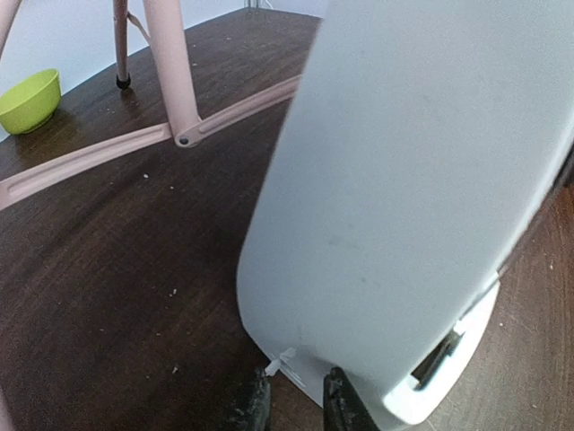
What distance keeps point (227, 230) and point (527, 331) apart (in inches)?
8.89

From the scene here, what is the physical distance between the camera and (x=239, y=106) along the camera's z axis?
164 mm

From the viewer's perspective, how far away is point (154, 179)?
23.0cm

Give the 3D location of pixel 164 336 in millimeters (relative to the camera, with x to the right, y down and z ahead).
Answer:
(-76, 65, 156)

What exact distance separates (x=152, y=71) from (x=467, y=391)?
0.49m

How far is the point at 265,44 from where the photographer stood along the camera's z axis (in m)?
0.41

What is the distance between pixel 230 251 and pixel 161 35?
13.6 centimetres

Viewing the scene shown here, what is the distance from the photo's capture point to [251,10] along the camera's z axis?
0.56 metres

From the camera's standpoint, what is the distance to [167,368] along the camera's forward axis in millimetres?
145

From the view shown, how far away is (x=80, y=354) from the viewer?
0.467 feet

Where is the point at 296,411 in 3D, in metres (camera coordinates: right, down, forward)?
(0.001, 0.097, 0.136)

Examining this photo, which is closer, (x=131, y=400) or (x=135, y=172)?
(x=131, y=400)

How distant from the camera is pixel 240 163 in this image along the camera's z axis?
24.3 cm

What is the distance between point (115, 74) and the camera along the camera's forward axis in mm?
361

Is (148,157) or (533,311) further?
(148,157)

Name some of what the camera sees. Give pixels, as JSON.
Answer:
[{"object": "metronome", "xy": [413, 180]}]

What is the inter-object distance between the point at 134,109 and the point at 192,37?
249 millimetres
